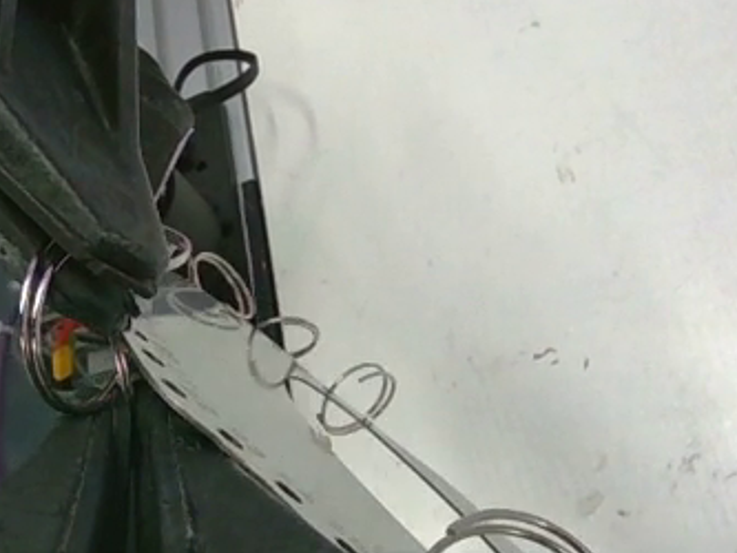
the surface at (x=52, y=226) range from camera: 4.7 inches
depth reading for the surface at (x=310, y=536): 3.5 inches
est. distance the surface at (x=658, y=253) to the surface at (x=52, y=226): 13.1 inches
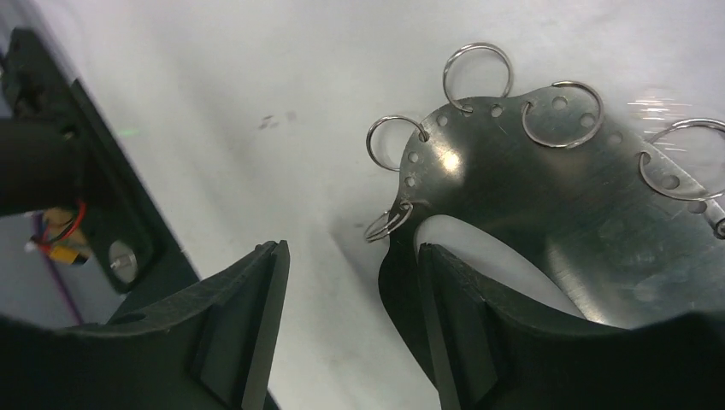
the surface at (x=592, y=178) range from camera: 4.6 inches
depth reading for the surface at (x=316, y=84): 6.4 inches
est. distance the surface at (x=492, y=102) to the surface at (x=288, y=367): 6.8 inches
